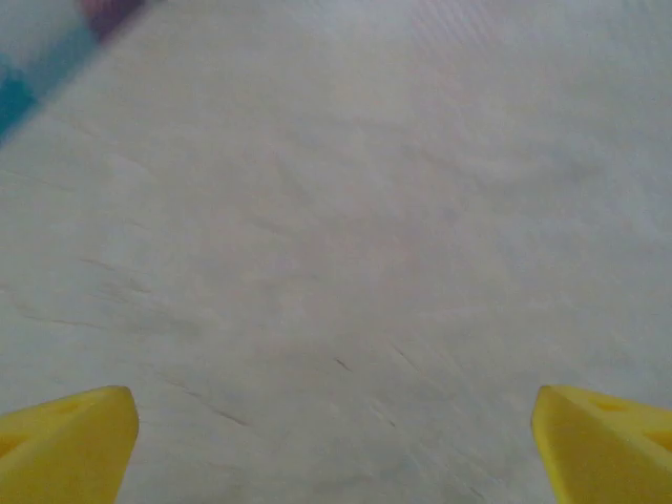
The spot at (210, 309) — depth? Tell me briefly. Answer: The depth is 0.171 meters.
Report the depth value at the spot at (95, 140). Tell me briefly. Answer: The depth is 0.237 meters.
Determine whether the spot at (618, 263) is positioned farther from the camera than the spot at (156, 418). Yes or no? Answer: Yes.
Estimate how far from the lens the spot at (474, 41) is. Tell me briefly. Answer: It's 0.283 meters away.
